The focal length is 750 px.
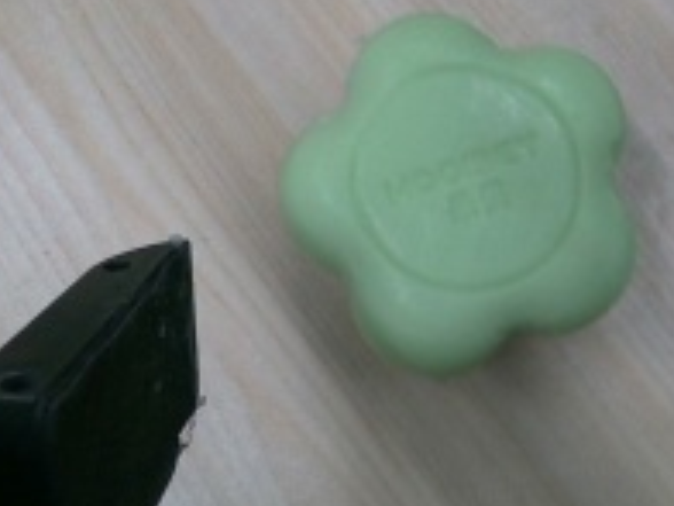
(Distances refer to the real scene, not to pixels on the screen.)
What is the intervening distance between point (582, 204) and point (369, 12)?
2.82 inches

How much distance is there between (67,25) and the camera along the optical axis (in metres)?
0.17

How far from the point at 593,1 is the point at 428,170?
70 mm

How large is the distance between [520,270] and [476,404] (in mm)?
44

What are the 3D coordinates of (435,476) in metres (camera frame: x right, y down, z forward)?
(0.020, 0.046, 0.154)

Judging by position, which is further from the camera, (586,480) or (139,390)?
(586,480)

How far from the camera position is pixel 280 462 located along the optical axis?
0.16 metres

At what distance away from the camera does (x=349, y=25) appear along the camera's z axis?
0.17 meters

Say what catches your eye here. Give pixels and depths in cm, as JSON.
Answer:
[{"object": "soap", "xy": [459, 208], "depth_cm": 12.4}]

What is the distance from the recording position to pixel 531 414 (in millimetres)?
154

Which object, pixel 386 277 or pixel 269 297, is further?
pixel 269 297

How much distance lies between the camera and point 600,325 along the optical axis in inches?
6.08

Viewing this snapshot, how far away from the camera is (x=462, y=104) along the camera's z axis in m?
0.12

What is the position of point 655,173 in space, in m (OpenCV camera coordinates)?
(0.069, -0.017, 0.157)

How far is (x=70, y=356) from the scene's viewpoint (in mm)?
71

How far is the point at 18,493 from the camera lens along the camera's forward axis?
0.07 m

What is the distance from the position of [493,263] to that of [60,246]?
96 millimetres
